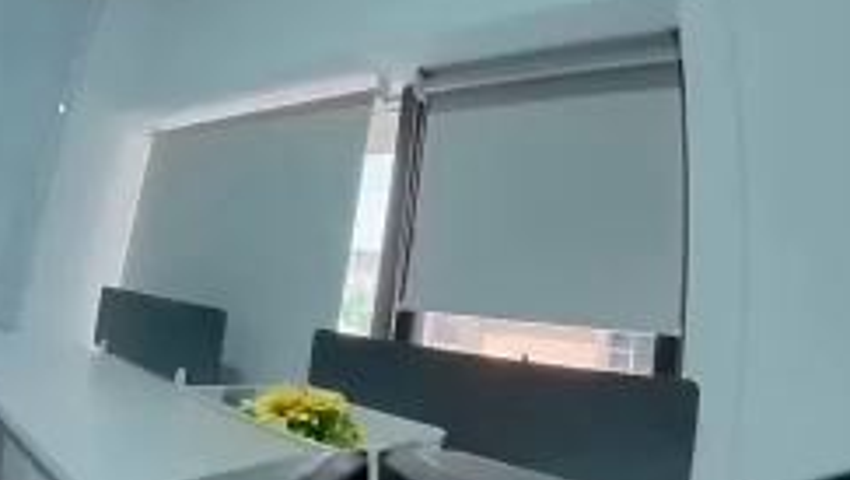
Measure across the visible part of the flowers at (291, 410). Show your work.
True size ≈ 16.0 cm
Edges: (250, 402), (353, 422)
Apparent size = √((353 - 250)² + (422 - 402)²) = 105 px
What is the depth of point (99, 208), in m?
2.116
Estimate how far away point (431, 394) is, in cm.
96.5
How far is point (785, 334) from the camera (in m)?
0.705
